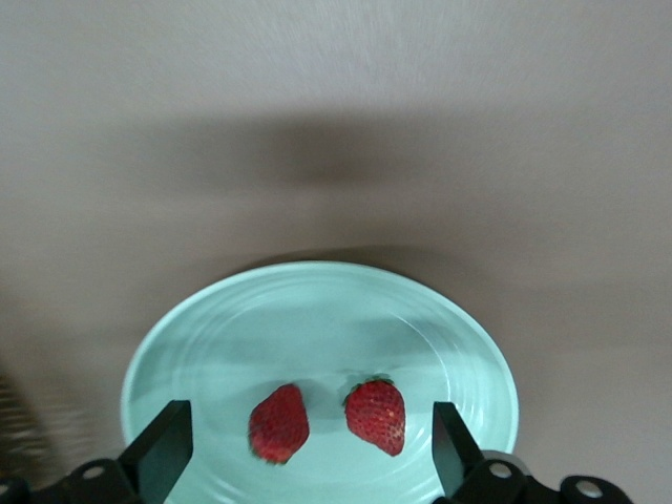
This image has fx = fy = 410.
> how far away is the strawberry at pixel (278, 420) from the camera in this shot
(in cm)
Roughly 20.3 centimeters from the viewpoint.
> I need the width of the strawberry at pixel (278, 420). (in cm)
Approximately 3.4 centimeters.
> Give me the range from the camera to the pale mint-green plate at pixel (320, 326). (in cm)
I'd say 20.3 centimeters.
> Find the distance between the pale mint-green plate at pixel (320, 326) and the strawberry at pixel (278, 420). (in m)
Roughly 0.052 meters in a straight line.
